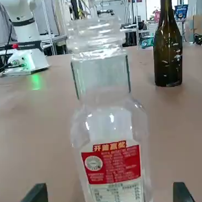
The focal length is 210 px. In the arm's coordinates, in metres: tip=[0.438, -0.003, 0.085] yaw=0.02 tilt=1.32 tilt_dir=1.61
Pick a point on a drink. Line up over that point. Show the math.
Drink: pixel (109, 157)
Where the gripper would land: (112, 183)
Gap right in the picture ~ 0.000 m
Gap up in the picture ~ 0.000 m
Picture right, in the arm's axes = (cos(yaw), sin(yaw)) = (cos(0.02), sin(0.02)) = (1.000, 0.020)
Picture up, in the arm's axes = (-sin(yaw), cos(yaw)) = (-0.020, 1.000)
Move = gap right * picture right + gap up * picture up = 0.000 * (1.000, 0.020) + 0.000 * (-0.020, 1.000) = (0.000, 0.000) m
Goal = tip + move = (0.438, -0.003) + (0.000, 0.000) = (0.438, -0.003) m
Length of the move = sqrt(0.000**2 + 0.000**2) = 0.000 m
Lined up already (within 0.02 m)? 0.000 < 0.02, so yes
